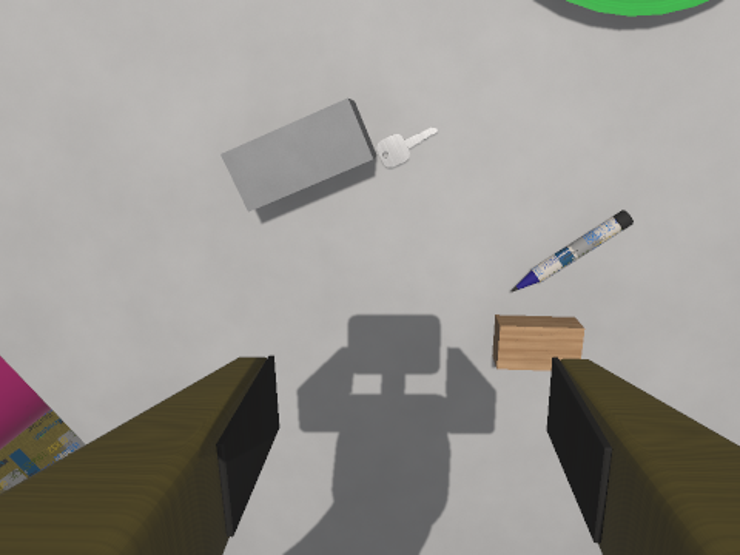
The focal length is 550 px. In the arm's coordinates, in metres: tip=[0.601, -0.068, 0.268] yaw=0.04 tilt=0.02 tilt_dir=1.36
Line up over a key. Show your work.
Key: pixel (400, 147)
Going straight down, the gripper lands at: (410, 210)
Gap right in the picture ≈ -0.007 m
Gap up in the picture ≈ 0.040 m
Picture right, in the arm's axes = (cos(yaw), sin(yaw)) = (cos(0.04), sin(0.04)) = (0.999, 0.040)
Picture up, in the arm's axes = (-sin(yaw), cos(yaw)) = (-0.040, 0.999)
Move = gap right * picture right + gap up * picture up = -0.007 * (0.999, 0.040) + 0.040 * (-0.040, 0.999) = (-0.009, 0.040) m
Goal = tip + move = (0.601, -0.068) + (-0.009, 0.040) = (0.592, -0.028) m
Length of the move = sqrt((-0.009)^2 + 0.040^2) = 0.041 m
Already lined up (within 0.02 m)? 0.041 >= 0.02, so no
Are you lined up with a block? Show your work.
Block: pixel (299, 154)
Going straight down, the gripper lands at: (410, 210)
Gap right in the picture ≈ -0.065 m
Gap up in the picture ≈ 0.038 m
Picture right, in the arm's axes = (cos(yaw), sin(yaw)) = (cos(0.04), sin(0.04)) = (0.999, 0.040)
Picture up, in the arm's axes = (-sin(yaw), cos(yaw)) = (-0.040, 0.999)
Move = gap right * picture right + gap up * picture up = -0.065 * (0.999, 0.040) + 0.038 * (-0.040, 0.999) = (-0.066, 0.035) m
Goal = tip + move = (0.601, -0.068) + (-0.066, 0.035) = (0.535, -0.033) m
Length of the move = sqrt((-0.066)^2 + 0.035^2) = 0.075 m
Lined up (within 0.02 m)? 0.075 >= 0.02, so no
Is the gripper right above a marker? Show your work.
Marker: pixel (577, 250)
Going straight down, the gripper lands at: (410, 210)
Gap right in the picture ≈ 0.108 m
Gap up in the picture ≈ -0.026 m
Picture right, in the arm's axes = (cos(yaw), sin(yaw)) = (cos(0.04), sin(0.04)) = (0.999, 0.040)
Picture up, in the arm's axes = (-sin(yaw), cos(yaw)) = (-0.040, 0.999)
Move = gap right * picture right + gap up * picture up = 0.108 * (0.999, 0.040) + (-0.026) * (-0.040, 0.999) = (0.109, -0.022) m
Goal = tip + move = (0.601, -0.068) + (0.109, -0.022) = (0.710, -0.090) m
Length of the move = sqrt(0.109^2 + (-0.022)^2) = 0.111 m
Lined up (within 0.02 m)? 0.111 >= 0.02, so no
